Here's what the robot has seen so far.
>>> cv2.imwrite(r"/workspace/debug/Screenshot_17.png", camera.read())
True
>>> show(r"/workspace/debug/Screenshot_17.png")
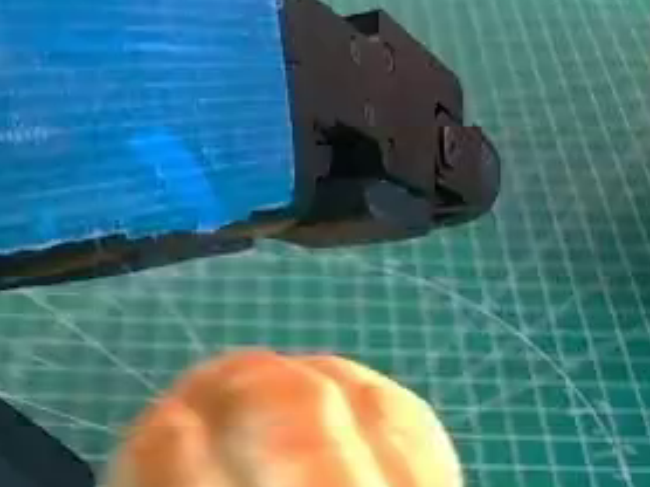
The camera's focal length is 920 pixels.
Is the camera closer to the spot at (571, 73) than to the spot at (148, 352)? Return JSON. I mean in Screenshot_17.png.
{"value": false}
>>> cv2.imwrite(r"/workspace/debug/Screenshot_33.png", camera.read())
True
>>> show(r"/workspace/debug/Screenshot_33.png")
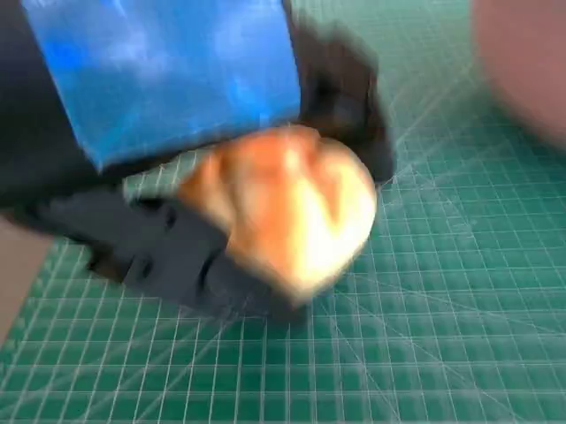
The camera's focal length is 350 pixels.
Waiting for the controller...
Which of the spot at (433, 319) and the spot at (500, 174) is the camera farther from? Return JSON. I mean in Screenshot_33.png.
{"value": "spot at (500, 174)"}
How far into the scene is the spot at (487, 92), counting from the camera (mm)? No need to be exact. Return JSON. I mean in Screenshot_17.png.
{"value_mm": 357}
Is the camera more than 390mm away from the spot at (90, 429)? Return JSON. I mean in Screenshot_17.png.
{"value": false}
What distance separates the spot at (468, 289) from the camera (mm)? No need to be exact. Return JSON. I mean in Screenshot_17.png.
{"value_mm": 278}
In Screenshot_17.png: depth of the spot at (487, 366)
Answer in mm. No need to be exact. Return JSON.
{"value_mm": 256}
